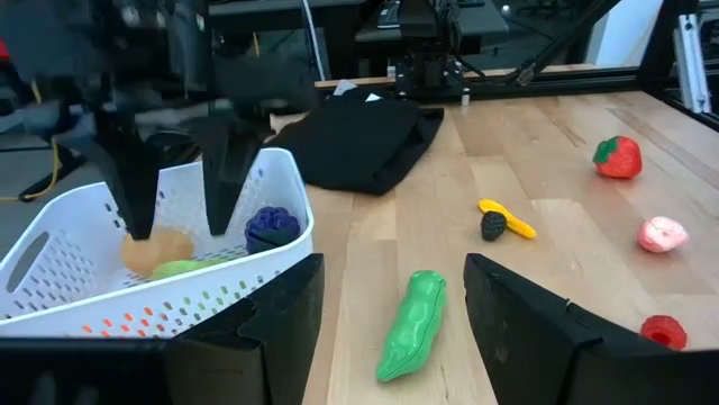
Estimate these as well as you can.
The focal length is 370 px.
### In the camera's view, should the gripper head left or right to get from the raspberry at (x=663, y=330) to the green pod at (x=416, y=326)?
Left

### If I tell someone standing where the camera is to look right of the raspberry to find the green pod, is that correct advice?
No

